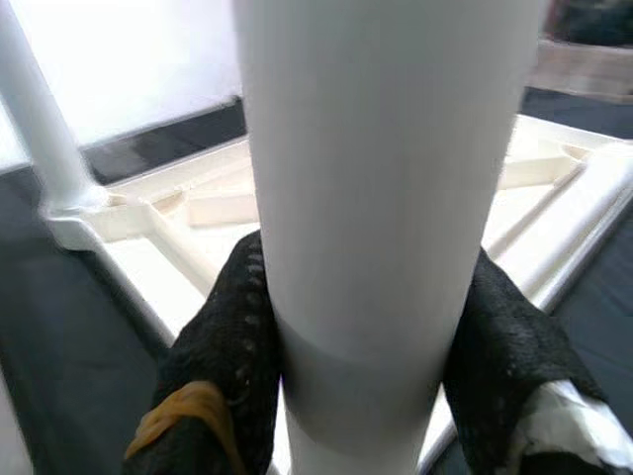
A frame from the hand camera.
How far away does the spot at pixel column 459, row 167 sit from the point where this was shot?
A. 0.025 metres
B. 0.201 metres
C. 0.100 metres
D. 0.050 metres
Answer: D
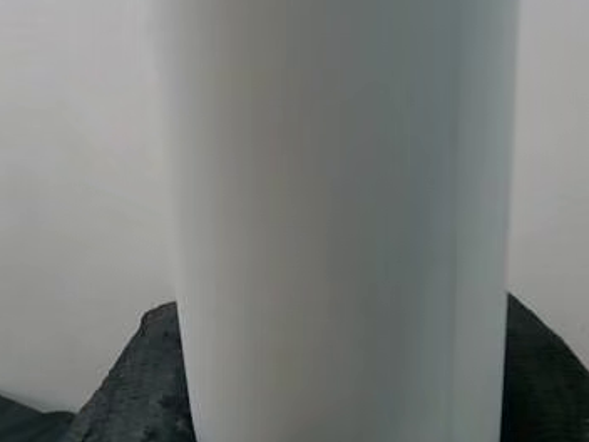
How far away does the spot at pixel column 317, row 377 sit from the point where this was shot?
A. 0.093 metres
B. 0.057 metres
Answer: B
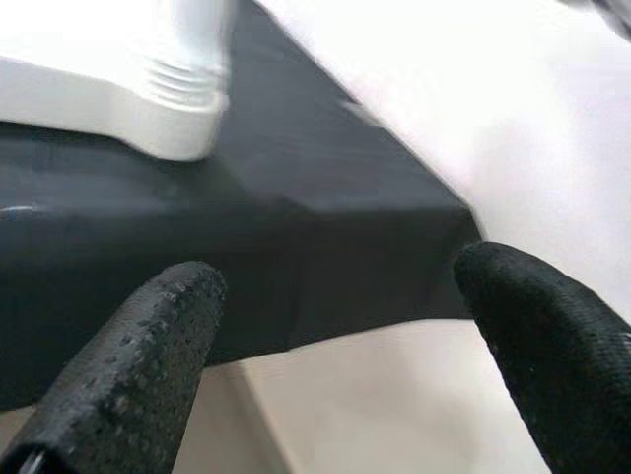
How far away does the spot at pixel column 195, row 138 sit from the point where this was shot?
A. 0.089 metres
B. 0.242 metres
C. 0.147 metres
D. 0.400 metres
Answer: B
